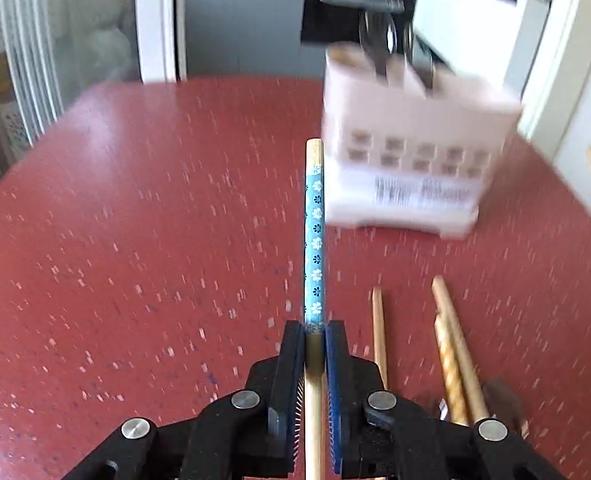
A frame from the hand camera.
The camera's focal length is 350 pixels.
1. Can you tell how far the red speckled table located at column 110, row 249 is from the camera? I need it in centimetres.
~26.0 cm.
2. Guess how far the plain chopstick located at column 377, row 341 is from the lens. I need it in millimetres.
~216 mm.
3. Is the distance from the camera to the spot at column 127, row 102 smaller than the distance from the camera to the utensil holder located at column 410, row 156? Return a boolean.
False
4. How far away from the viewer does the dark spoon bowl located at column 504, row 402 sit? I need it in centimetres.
~18.1 cm.
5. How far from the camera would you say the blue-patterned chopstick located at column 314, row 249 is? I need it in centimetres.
~12.7 cm.
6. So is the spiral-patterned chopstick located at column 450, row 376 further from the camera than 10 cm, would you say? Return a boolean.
True
